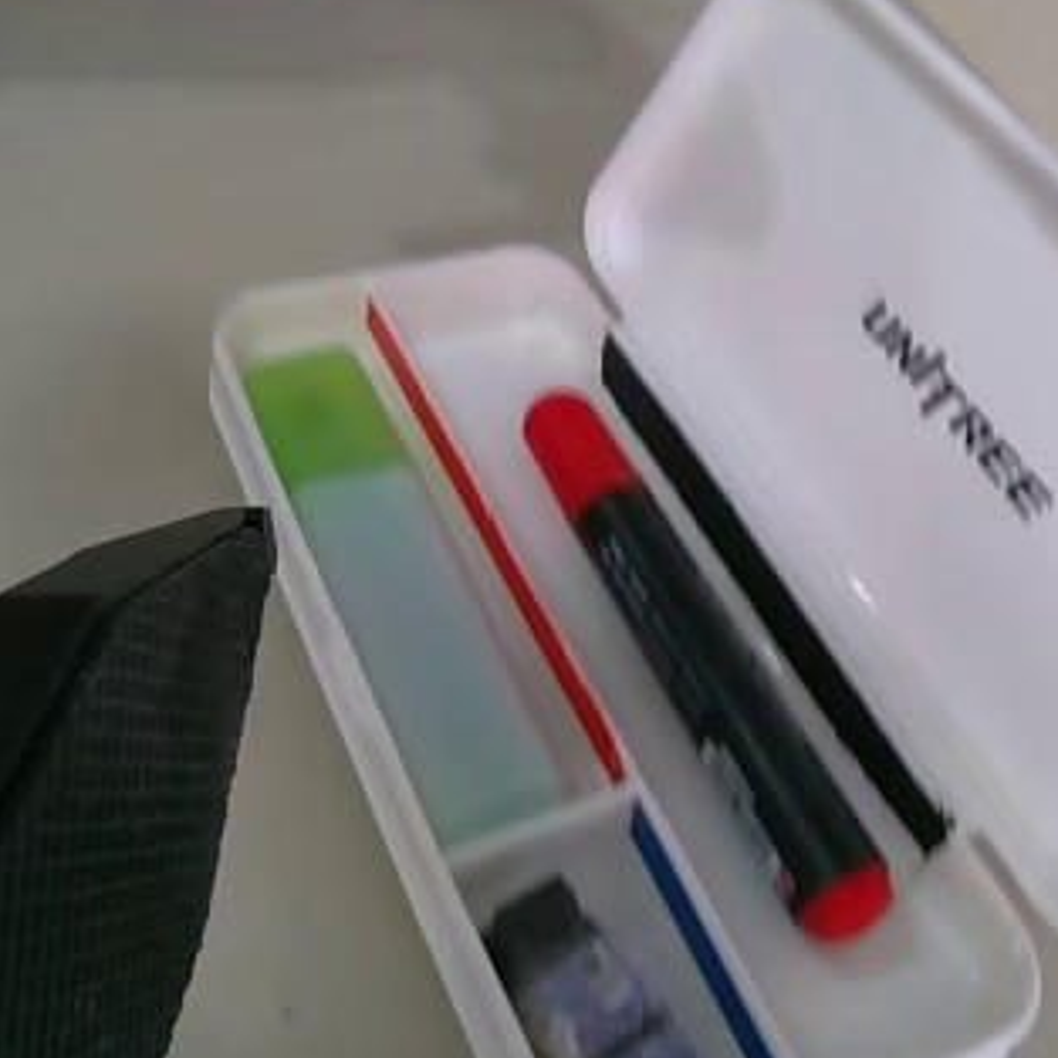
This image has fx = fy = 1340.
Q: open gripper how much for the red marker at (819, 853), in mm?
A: Maybe 16mm.
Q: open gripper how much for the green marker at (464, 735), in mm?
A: Maybe 23mm.
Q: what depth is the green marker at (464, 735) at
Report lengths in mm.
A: It's about 230mm away.
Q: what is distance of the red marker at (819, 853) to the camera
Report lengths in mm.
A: About 214mm from the camera.
